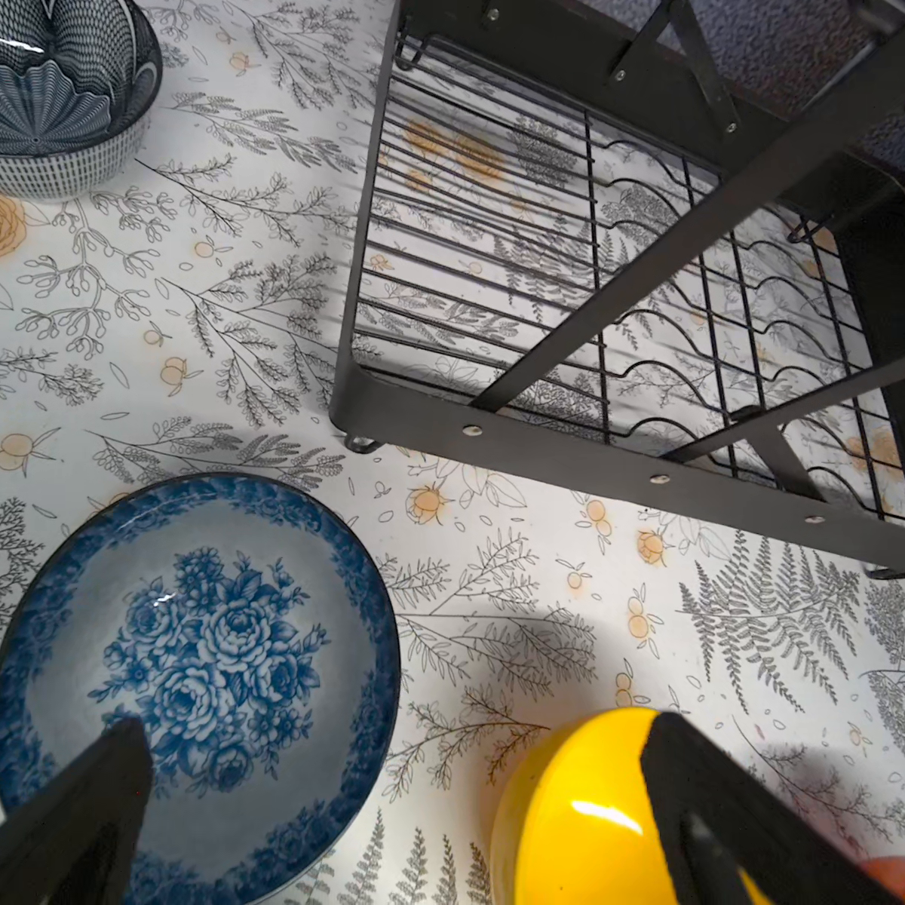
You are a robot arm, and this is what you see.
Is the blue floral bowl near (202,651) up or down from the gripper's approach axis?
down
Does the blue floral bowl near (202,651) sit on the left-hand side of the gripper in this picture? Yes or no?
yes
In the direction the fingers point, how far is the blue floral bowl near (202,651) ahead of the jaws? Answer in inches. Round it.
3
